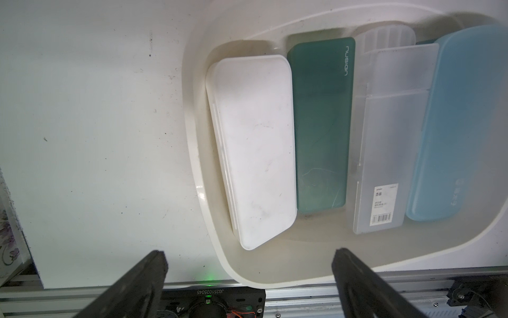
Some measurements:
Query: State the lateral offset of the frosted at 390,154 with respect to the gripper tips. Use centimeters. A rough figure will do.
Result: 17 centimeters to the right
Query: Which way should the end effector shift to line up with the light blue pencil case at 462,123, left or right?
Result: right
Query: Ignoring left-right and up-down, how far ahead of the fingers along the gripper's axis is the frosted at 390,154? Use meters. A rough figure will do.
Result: 0.13 meters
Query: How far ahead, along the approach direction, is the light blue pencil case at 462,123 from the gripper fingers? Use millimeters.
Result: 140 millimeters
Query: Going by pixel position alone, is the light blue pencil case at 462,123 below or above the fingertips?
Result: above
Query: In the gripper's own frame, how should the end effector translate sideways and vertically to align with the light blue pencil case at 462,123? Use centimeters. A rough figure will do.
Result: 25 centimeters to the right / 3 centimeters up
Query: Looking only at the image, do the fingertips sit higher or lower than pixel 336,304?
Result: higher
